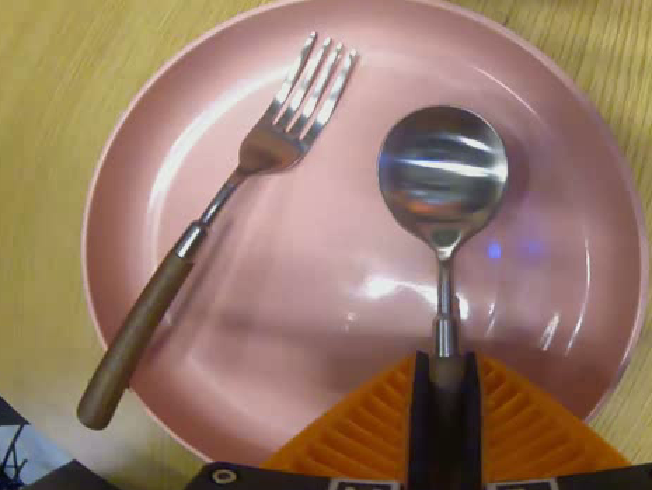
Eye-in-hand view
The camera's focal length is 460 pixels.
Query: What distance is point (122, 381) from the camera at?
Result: It's 0.157 m away.
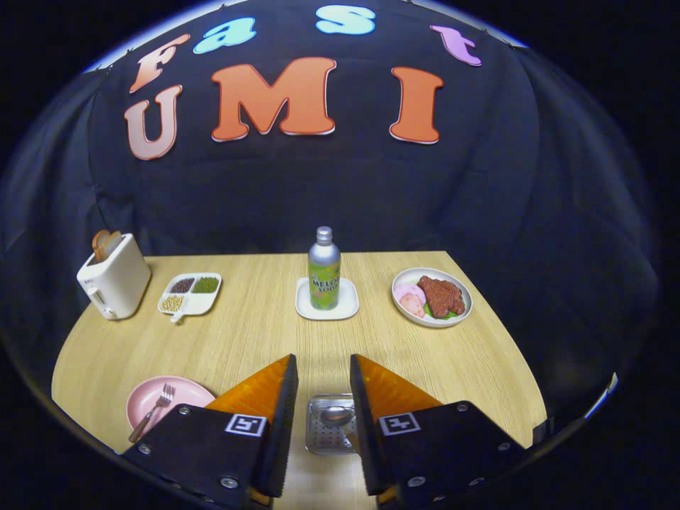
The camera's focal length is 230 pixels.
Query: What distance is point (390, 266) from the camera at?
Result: It's 0.651 m away.
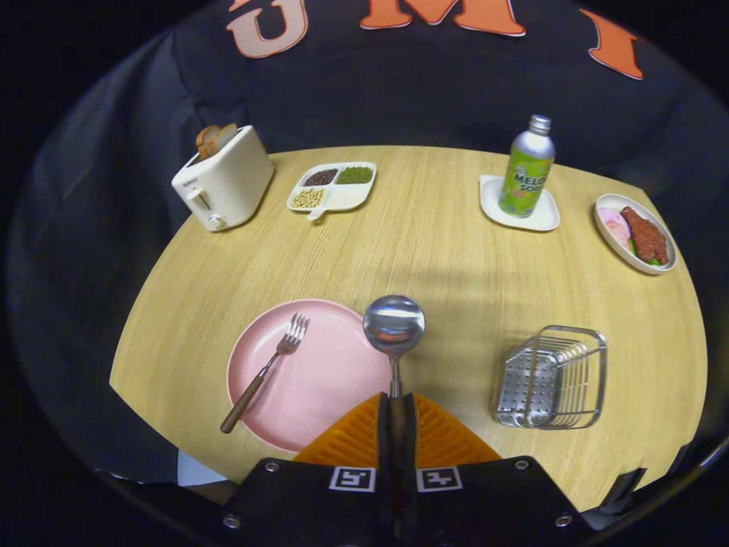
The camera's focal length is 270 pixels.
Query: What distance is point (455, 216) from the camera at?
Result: It's 0.413 m away.
